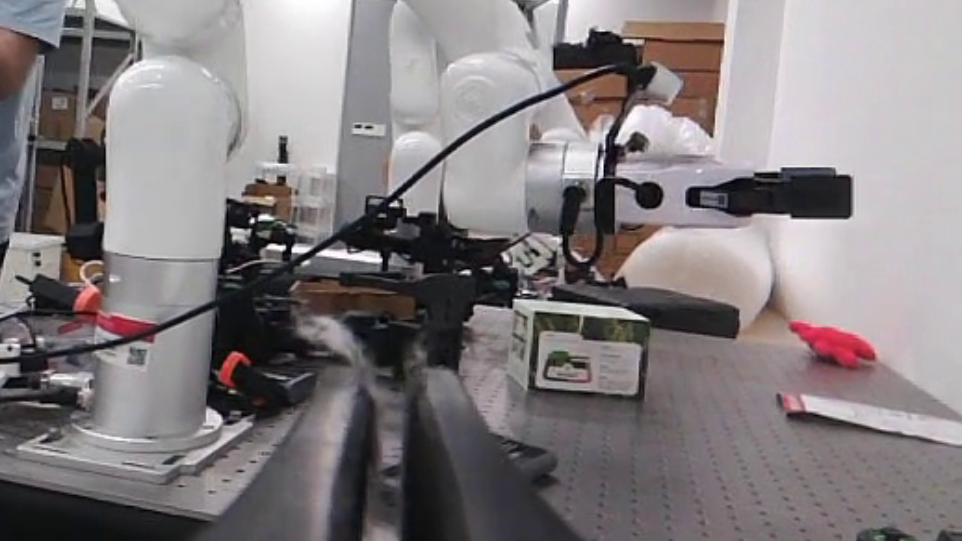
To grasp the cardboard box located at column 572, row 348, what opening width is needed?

That'd be about 10.4 centimeters.

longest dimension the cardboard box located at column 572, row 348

I'd guess 16.3 centimeters.

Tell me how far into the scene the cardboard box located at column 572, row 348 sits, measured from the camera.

Close to 110.1 centimeters.

